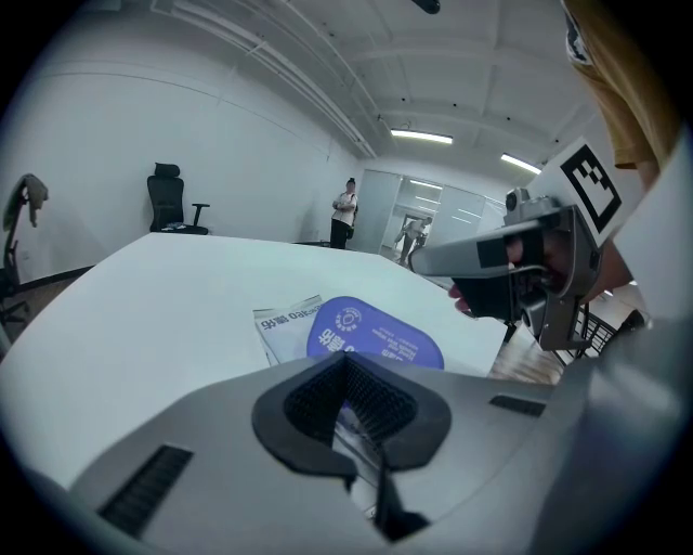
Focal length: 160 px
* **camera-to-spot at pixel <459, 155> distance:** 10 ft
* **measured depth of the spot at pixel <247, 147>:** 6 ft
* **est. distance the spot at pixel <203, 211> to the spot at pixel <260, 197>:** 3 ft
